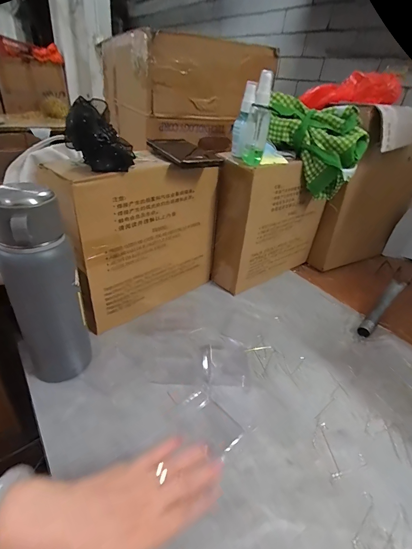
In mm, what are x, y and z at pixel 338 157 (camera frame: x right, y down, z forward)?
(248, -218, 554)

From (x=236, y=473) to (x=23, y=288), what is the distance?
0.333 m

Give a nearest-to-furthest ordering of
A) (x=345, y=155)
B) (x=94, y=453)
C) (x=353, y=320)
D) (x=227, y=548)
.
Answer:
(x=227, y=548) < (x=94, y=453) < (x=345, y=155) < (x=353, y=320)

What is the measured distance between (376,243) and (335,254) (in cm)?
17.8

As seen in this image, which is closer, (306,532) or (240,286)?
(306,532)

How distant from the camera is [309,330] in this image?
583 mm

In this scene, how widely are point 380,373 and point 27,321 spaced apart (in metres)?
0.548

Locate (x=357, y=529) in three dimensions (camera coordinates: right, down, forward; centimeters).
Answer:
(16.2, 27.2, 31.7)

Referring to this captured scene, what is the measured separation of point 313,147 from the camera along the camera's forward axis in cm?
57.1

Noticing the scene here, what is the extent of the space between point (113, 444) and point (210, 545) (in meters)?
0.158

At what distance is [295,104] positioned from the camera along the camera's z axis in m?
0.586

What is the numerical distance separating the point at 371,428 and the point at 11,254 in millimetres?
511

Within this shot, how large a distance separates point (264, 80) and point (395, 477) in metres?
0.580

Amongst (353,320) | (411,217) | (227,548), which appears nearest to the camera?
(227,548)

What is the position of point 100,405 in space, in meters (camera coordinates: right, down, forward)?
(-0.148, 0.183, 0.415)

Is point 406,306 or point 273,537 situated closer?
point 273,537

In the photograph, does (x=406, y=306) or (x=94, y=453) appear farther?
(x=406, y=306)

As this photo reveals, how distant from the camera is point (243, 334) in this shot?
1.817 ft

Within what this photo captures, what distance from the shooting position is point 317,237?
763 mm

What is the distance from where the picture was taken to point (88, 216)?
408 mm

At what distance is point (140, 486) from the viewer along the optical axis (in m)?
0.266

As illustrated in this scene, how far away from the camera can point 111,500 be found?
0.804 feet

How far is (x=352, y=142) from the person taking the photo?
1.767 feet
